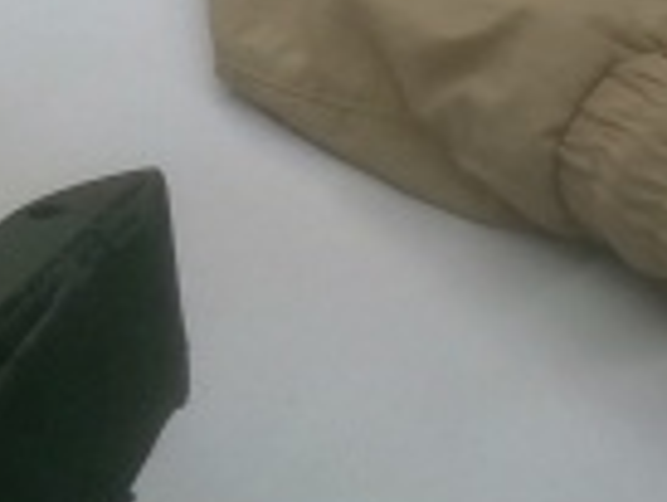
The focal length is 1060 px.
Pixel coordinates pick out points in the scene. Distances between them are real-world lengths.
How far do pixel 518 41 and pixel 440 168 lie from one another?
0.037 meters

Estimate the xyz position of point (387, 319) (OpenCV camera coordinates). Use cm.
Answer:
(1.2, 1.4, 22.6)

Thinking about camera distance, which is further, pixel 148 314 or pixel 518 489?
pixel 518 489

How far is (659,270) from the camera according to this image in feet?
0.667

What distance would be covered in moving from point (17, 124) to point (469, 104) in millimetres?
126

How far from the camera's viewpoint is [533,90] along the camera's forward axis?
222 mm

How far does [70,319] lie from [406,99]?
17.7 cm

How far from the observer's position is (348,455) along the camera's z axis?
0.656 feet

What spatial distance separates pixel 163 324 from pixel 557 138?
0.448ft

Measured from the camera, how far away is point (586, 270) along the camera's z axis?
23.1cm

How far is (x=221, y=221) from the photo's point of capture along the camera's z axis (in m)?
0.255

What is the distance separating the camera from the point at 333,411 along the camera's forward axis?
0.208 metres

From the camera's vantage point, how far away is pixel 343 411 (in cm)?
20.8

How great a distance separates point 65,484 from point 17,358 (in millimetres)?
12

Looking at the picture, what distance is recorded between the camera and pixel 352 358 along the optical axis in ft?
0.715

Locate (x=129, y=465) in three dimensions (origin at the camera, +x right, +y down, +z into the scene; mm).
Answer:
(-15, 17, 91)

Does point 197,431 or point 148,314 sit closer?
point 148,314

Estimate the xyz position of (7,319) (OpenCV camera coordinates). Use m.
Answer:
(-0.021, 0.004, 0.075)

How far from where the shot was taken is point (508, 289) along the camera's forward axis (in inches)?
9.01

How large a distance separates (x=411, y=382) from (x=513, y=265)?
1.56 inches
